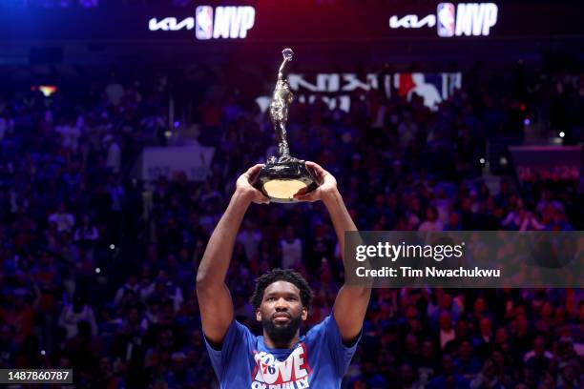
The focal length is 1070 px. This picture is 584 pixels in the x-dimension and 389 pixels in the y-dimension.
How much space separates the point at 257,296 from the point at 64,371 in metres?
5.76

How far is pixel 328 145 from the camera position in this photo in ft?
45.8

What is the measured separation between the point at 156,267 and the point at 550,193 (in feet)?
15.2

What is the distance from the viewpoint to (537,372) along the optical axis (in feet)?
31.1

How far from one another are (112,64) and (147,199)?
4.50 metres

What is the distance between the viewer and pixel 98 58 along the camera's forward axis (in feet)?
56.0

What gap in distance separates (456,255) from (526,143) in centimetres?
1007

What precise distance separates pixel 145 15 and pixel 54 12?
116cm

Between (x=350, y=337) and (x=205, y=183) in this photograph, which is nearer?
(x=350, y=337)

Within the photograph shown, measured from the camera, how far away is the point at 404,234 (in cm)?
583

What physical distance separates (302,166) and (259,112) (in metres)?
11.4

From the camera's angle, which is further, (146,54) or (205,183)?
(146,54)

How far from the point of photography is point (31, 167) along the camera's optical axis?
14.4 metres

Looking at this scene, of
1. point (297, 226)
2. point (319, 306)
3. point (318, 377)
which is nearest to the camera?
point (318, 377)

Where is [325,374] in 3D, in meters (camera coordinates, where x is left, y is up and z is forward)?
(-0.14, -0.72, 4.27)

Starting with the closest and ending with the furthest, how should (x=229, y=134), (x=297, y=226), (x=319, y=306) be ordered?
(x=319, y=306), (x=297, y=226), (x=229, y=134)

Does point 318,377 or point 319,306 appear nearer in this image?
point 318,377

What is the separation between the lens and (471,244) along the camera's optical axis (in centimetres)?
601

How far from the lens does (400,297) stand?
10.5 metres

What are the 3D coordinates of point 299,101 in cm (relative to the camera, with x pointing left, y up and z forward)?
(-11, 146, 1677)

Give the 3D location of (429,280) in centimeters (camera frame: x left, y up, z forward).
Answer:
(-76, -47, 587)

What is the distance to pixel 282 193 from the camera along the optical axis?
14.3 ft

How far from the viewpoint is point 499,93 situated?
17.8m
